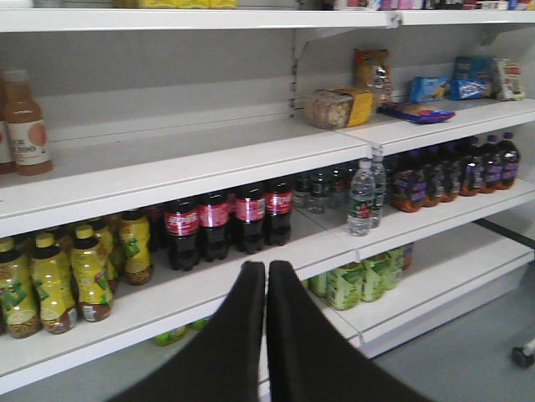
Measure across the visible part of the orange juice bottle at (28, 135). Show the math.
Physical span ~ 19.4 cm
Edges: (14, 70), (36, 173)
Span in the image = sqrt((36 - 14)**2 + (173 - 70)**2) = 105 px
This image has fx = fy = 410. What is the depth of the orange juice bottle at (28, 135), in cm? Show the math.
Depth = focal length * physical span / span in the image = 410 * 19.4 / 105 = 75.8 cm
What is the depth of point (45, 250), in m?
0.775
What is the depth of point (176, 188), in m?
0.784
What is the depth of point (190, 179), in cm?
80.1
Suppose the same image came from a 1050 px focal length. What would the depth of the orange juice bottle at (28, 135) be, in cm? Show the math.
Depth = focal length * physical span / span in the image = 1050 * 19.4 / 105 = 194.0 cm
